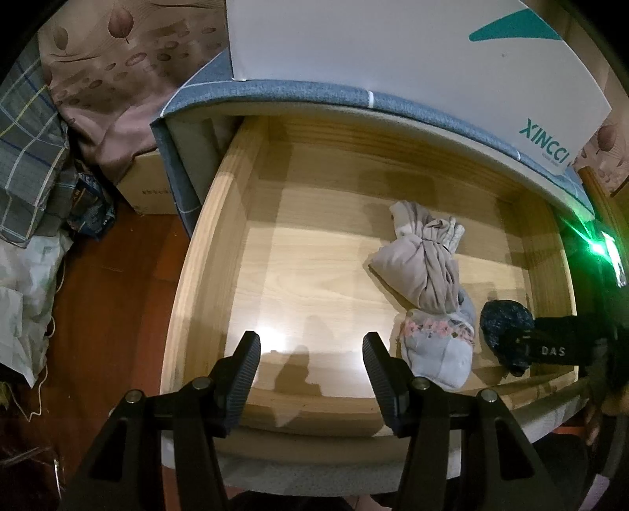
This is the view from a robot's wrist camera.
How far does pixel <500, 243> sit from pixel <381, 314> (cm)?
That's roughly 22.0 cm.

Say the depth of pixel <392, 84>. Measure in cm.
I'd say 11.4 cm.

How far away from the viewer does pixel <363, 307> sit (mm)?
Looks like 217 mm.

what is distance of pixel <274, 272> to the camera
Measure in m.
0.222 m.

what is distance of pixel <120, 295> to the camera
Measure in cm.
Close to 50.9 cm.

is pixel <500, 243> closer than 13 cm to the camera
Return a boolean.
false

